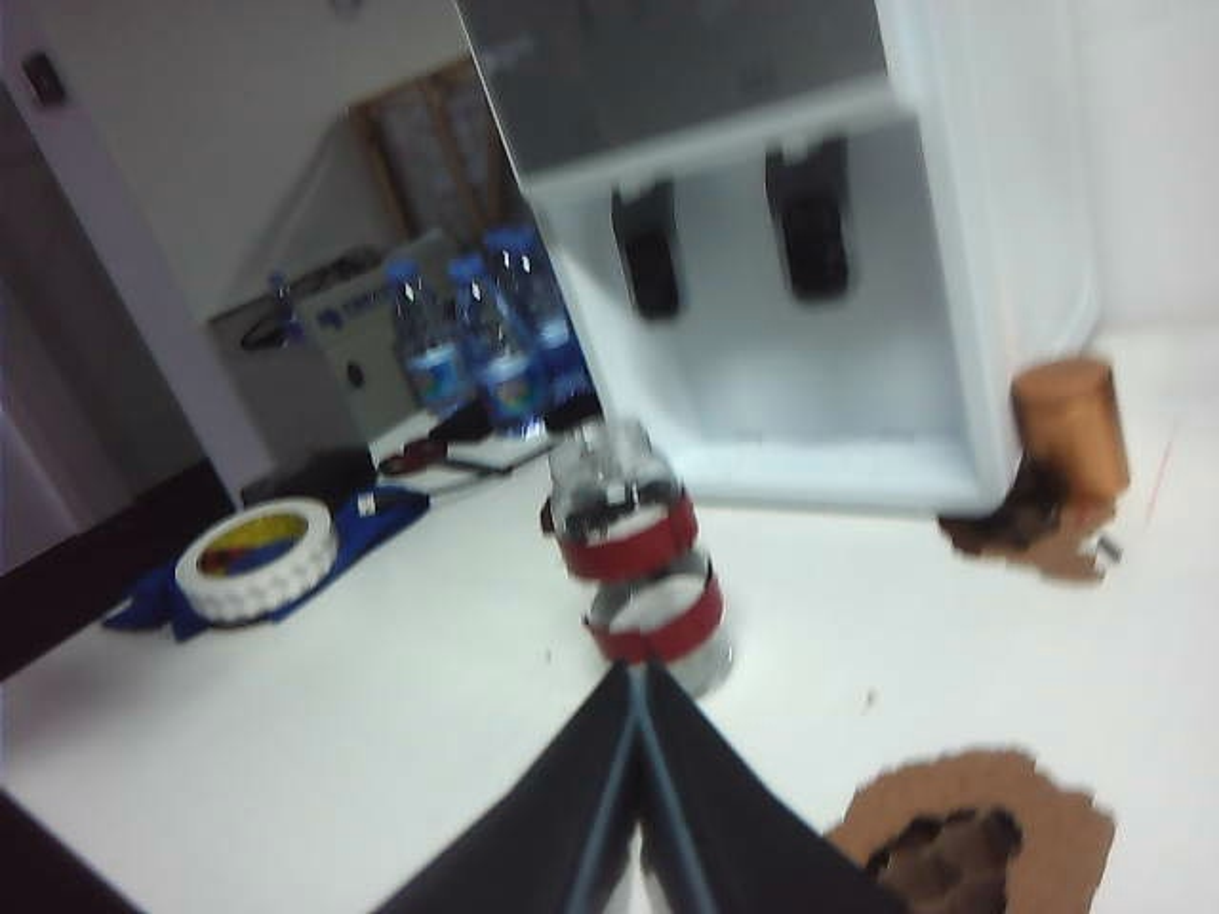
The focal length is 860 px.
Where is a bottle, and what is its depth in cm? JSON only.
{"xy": [509, 376], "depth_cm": 77.0}
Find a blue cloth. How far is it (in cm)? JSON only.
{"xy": [159, 600], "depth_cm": 71.8}
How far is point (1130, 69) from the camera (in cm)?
52.4
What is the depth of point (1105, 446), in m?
0.426
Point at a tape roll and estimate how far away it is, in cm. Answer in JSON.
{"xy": [225, 595], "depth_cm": 61.5}
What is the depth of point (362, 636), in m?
0.562
